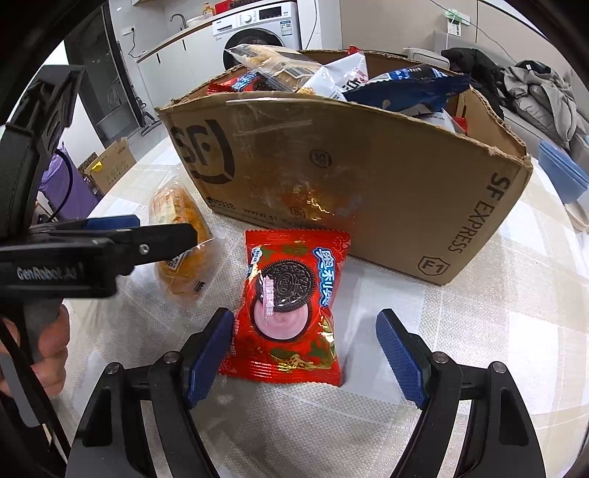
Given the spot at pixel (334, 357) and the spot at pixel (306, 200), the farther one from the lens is the spot at pixel (306, 200).
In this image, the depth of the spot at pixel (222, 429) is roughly 10.0 cm.
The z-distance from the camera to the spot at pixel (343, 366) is 11.9 cm.
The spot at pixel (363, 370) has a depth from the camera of 11.7 cm.
